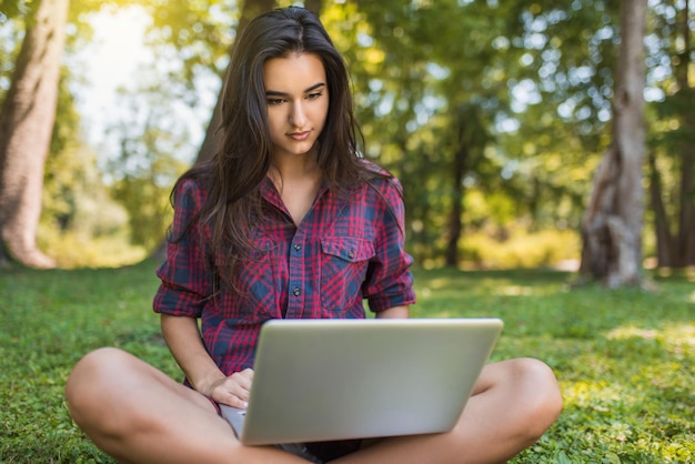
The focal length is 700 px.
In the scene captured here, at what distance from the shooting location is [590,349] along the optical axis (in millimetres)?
4328

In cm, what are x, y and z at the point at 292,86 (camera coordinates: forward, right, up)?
(200, -16, 42)

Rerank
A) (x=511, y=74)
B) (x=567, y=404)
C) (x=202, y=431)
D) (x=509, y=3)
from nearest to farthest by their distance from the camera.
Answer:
(x=202, y=431) → (x=567, y=404) → (x=509, y=3) → (x=511, y=74)

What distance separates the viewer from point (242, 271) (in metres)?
2.01

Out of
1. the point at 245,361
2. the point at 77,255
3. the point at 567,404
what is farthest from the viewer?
the point at 77,255

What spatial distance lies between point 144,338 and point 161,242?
5.20 meters

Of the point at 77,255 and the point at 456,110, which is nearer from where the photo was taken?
the point at 456,110

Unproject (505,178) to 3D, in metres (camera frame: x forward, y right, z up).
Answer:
(15.01, 3.41, 1.16)

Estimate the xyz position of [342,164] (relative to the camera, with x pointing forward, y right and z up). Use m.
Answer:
(2.19, -0.02, 0.21)

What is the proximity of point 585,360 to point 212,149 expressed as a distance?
8.39 ft

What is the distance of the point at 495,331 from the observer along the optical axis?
141 cm

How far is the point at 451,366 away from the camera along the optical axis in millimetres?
1474

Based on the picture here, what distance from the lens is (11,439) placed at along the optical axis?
2.30 meters

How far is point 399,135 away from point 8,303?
10.4 meters

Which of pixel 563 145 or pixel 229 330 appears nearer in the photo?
pixel 229 330

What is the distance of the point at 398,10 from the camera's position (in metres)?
9.41

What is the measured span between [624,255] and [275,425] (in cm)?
763

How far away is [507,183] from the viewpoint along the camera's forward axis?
14945 millimetres

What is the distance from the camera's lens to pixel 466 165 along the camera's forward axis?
584 inches

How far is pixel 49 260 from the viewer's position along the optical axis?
9047mm

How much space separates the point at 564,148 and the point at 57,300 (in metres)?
11.9

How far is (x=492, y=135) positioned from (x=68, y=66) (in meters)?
10.6

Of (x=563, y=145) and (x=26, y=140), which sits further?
(x=563, y=145)
